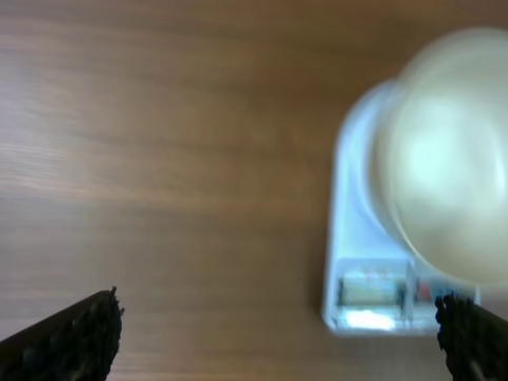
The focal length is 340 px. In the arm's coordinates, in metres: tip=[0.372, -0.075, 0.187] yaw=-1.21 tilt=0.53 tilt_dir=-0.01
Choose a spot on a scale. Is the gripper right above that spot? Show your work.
Scale: at (384, 289)
Where the gripper would land: (237, 238)
Gap right in the picture ≈ 0.126 m
Gap up in the picture ≈ -0.043 m
Picture right, in the arm's axes = (cos(yaw), sin(yaw)) = (cos(-1.21), sin(-1.21)) = (0.353, -0.936)
Picture up, in the arm's axes = (-sin(yaw), cos(yaw)) = (0.936, 0.353)
Move = gap right * picture right + gap up * picture up = 0.126 * (0.353, -0.936) + (-0.043) * (0.936, 0.353) = (0.004, -0.133) m
Goal = tip + move = (0.372, -0.075) + (0.004, -0.133) = (0.376, -0.208) m
Length of the move = sqrt(0.004^2 + (-0.133)^2) = 0.133 m
Lined up (within 0.02 m)? 0.133 >= 0.02, so no
